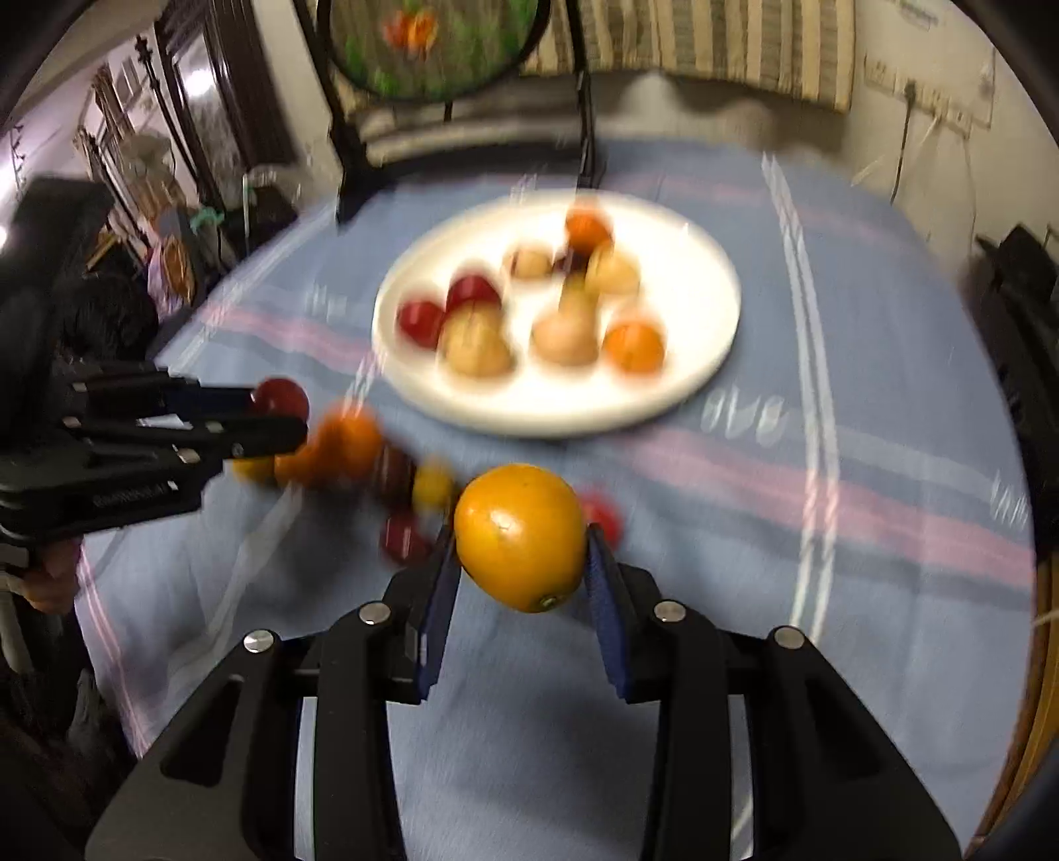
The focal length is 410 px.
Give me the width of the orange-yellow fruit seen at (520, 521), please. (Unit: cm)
3.4
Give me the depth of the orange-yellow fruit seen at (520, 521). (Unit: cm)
9.8
